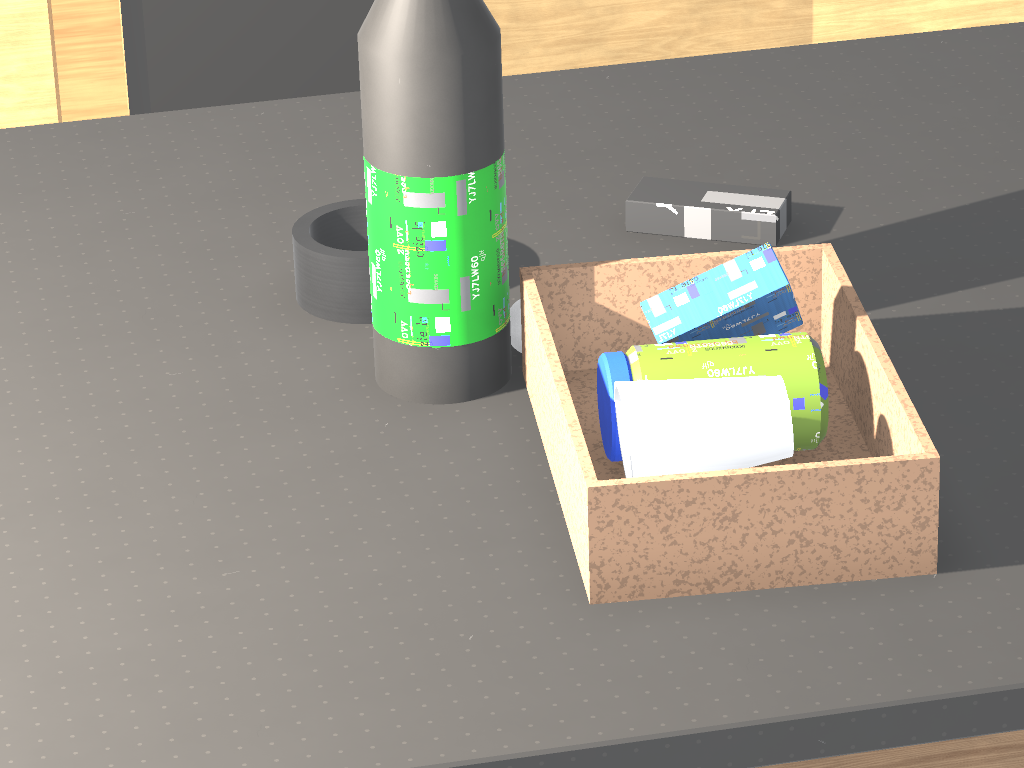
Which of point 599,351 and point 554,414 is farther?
point 599,351

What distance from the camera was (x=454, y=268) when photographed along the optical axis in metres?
2.172

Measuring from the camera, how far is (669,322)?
83.30 inches

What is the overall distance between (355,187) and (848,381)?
0.497 metres

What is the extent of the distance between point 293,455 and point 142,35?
167.4 cm

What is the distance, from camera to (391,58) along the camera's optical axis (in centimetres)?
211.5

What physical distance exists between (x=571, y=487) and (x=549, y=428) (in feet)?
0.321

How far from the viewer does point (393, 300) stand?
86.28 inches

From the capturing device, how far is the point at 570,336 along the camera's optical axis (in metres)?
2.233

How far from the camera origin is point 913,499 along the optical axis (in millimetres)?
1977

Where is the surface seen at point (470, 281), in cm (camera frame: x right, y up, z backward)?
(-2.6, 6.4, -218.0)

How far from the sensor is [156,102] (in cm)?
376.0

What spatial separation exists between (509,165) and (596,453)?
0.468 m

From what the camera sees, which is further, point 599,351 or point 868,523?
point 599,351

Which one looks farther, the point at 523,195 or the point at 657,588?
the point at 523,195

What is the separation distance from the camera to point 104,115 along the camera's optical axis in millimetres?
4115

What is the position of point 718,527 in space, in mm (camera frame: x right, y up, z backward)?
(116, -81, -1969)

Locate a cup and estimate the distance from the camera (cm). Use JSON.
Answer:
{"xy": [702, 424], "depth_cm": 202.3}
